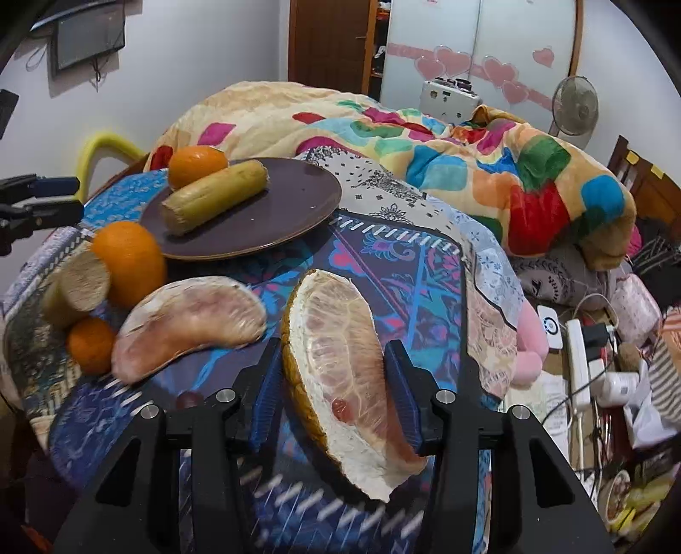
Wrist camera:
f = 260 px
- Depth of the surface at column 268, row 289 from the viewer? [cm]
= 17
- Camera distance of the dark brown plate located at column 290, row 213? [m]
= 0.22
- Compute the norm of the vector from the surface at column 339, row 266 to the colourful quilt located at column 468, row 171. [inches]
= 16
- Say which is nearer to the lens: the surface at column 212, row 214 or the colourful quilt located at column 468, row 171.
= surface at column 212, row 214
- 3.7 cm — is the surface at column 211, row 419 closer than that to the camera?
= No
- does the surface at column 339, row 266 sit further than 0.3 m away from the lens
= No
